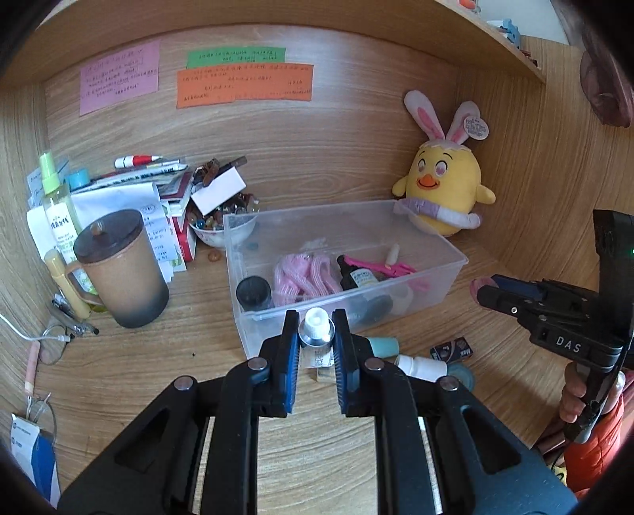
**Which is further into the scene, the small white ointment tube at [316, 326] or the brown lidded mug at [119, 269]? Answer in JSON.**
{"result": "brown lidded mug"}

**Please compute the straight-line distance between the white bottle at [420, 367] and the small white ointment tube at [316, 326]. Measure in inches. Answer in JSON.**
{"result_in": 5.9}

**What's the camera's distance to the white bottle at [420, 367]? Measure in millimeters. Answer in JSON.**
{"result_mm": 190}

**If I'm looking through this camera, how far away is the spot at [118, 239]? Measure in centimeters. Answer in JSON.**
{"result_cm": 17.0}

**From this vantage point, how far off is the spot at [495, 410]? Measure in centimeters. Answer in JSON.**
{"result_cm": 16.2}

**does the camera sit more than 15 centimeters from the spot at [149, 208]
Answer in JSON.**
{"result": true}

